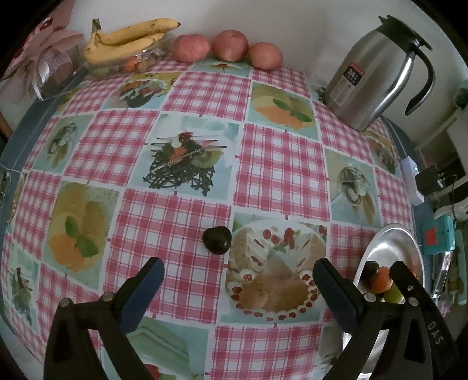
(1) open gripper how much for the dark round fruit at pixel (216, 239)? A rough figure will do. Spell it out.
Solution: Twenty-six millimetres.
(2) Estimate how far from the lens the dark round fruit at pixel (216, 239) is. A rough figure will do. Spell it out.
Solution: One hundred fifty-seven millimetres.
